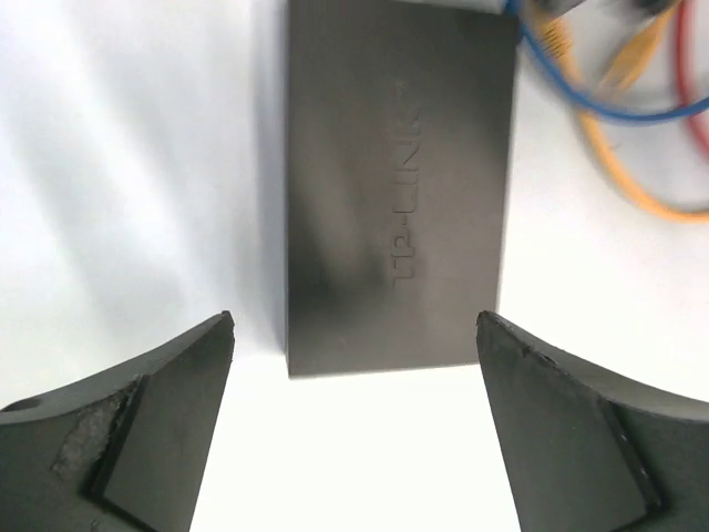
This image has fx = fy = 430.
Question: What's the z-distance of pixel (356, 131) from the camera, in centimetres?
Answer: About 17.7 centimetres from the camera.

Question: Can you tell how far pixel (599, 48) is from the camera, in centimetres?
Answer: Close to 22.1 centimetres.

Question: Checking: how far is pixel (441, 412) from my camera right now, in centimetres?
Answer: Its depth is about 24.1 centimetres.

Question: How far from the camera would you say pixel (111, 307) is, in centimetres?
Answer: Close to 19.0 centimetres.

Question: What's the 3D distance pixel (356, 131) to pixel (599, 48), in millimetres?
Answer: They're about 145 millimetres apart.

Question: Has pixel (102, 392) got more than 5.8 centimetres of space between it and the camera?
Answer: Yes.

